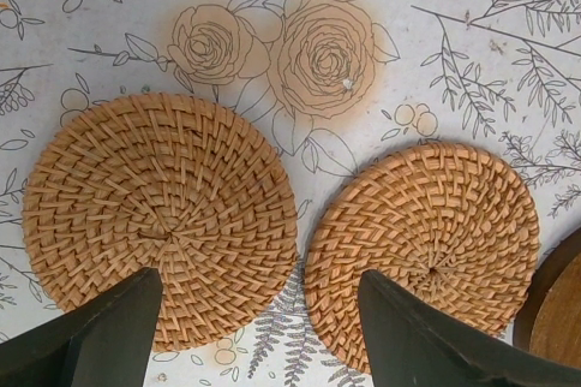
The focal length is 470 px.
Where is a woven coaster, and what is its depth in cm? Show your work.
Position in the image: (166, 183)
Endpoints: (37, 162), (289, 272)
Apparent size = sqrt((289 - 37)**2 + (272 - 162)**2) = 275 px
Actual size ~ 9.8 cm
Distance from the camera = focal length * actual size / apparent size = 470 * 9.8 / 275 = 16.7 cm
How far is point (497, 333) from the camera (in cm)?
21.5
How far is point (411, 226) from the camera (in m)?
0.188
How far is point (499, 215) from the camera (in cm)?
19.3
